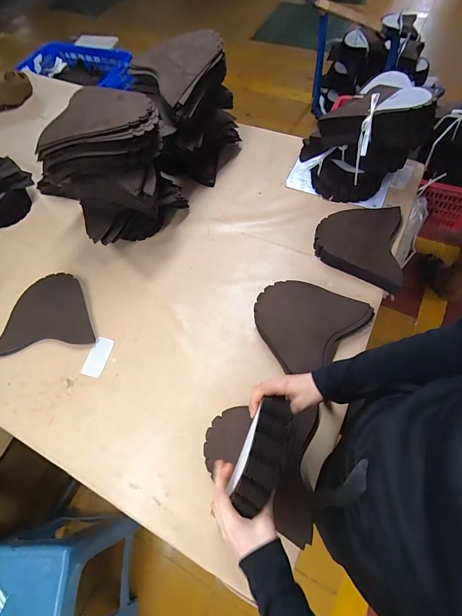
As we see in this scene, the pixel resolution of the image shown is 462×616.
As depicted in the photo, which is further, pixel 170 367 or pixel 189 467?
pixel 170 367

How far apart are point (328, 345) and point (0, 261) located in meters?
0.941

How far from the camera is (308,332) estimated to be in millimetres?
716

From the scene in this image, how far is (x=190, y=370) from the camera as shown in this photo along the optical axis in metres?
0.740

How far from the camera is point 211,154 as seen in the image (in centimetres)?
93.9

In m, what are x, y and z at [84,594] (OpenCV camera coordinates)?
(-0.500, 0.979, 1.067)

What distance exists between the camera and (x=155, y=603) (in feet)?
3.578

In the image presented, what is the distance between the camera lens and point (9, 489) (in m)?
1.283

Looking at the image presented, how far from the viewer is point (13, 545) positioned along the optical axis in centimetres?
84.7

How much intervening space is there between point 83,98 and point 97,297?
0.455 m

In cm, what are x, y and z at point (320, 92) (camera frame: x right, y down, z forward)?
(56.5, -136.0, 196.5)

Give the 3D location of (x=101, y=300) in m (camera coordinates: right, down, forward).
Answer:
(-0.345, -0.019, 0.829)

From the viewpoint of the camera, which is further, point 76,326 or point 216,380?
point 76,326

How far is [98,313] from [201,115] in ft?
1.974

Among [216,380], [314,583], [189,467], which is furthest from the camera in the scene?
[314,583]

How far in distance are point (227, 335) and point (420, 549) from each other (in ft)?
1.830

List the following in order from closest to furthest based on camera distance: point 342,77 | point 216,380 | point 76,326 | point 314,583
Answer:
point 216,380 < point 76,326 < point 314,583 < point 342,77

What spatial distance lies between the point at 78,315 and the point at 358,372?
26.89 inches

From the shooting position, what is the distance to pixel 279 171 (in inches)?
39.20

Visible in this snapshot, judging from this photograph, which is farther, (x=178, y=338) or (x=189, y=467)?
(x=178, y=338)

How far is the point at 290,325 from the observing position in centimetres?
70.9

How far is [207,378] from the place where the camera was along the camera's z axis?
0.729 meters

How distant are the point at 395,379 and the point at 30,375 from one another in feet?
2.597
